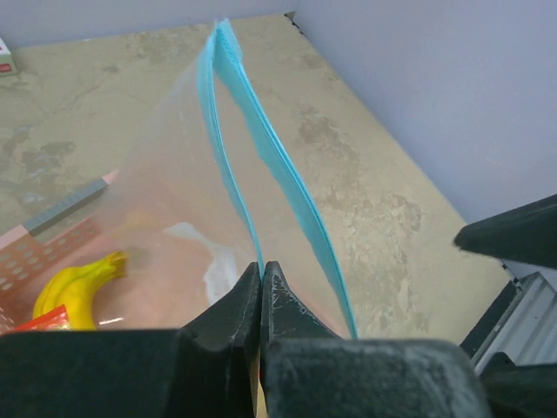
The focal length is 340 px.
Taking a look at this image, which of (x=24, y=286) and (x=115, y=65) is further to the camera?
(x=115, y=65)

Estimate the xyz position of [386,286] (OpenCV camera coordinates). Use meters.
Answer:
(0.152, 0.109, 0.493)

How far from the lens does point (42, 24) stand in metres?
0.476

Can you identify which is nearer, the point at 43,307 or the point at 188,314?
the point at 43,307

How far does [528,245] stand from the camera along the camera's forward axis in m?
0.149

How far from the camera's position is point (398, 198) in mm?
584

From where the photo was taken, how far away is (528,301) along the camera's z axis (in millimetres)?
566

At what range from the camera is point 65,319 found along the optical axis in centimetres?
24.5

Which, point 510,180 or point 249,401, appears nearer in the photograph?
point 249,401

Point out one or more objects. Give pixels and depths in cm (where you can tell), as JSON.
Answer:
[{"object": "zip-top bag", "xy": [166, 210]}, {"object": "pink basket", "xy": [35, 256], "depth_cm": 32.3}, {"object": "banana", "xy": [77, 290], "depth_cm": 30.6}]

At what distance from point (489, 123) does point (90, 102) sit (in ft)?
2.038

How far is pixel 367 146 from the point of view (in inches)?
24.46

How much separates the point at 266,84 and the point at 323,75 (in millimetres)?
137

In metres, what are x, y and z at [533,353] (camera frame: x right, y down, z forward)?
(0.387, 0.219, 0.516)

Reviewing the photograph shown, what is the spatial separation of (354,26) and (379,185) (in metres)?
0.338

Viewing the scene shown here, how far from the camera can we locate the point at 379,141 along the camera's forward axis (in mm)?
640

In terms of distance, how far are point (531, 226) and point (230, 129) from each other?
62.3 centimetres

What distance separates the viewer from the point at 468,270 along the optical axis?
562 millimetres
